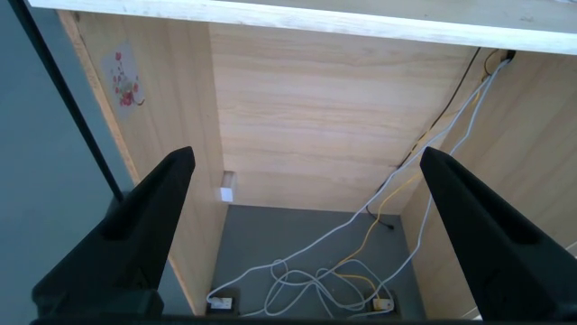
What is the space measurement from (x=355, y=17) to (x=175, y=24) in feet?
1.344

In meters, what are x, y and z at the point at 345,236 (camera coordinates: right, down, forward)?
(0.221, 0.257, 1.195)

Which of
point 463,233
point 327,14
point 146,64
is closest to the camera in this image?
point 463,233

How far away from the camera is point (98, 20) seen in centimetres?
33.0

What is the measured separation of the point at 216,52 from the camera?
79.4 centimetres

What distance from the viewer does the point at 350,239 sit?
118.5 centimetres

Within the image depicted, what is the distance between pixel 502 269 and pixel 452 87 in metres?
0.906

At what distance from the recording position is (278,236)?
1.178m

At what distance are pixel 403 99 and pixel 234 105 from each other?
0.495 meters

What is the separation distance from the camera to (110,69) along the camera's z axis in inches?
13.96

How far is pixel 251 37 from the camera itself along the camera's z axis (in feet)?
2.511

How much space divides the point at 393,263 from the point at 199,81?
3.024 ft

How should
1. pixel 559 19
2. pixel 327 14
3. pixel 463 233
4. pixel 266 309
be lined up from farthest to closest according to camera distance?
pixel 266 309, pixel 559 19, pixel 327 14, pixel 463 233

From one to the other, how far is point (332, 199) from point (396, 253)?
314 millimetres

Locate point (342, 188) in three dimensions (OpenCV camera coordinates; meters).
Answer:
(0.202, 0.069, 1.165)

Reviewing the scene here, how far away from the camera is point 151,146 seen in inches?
19.13

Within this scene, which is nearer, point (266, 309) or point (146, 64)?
point (146, 64)

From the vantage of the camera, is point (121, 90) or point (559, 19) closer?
point (559, 19)

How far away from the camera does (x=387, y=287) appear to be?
3.573ft

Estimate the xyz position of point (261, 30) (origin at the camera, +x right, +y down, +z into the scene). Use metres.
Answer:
(-0.068, -0.348, 0.758)

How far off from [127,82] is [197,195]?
0.423 m

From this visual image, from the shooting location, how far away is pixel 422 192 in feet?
3.663

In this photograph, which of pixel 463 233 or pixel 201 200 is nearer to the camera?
pixel 463 233
